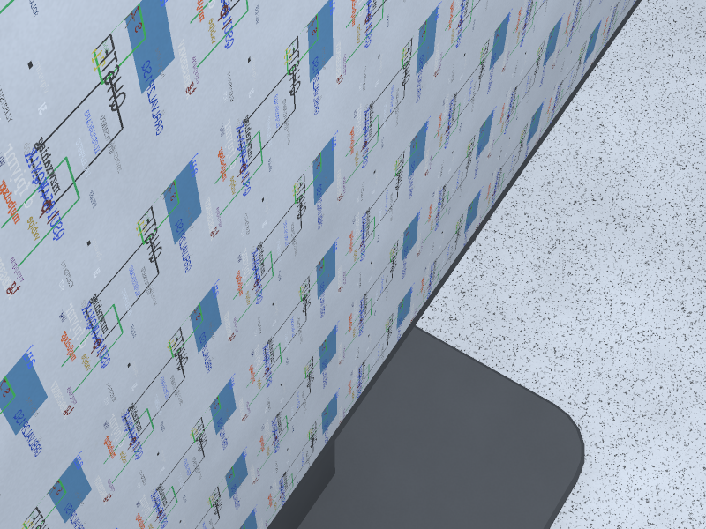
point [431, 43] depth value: 13.9 inches
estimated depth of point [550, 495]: 22.0 inches
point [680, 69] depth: 27.3 inches
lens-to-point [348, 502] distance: 22.0 inches
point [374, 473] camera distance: 22.2 inches
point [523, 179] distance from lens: 25.8 inches
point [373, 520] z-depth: 21.8 inches
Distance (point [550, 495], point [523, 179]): 6.8 inches
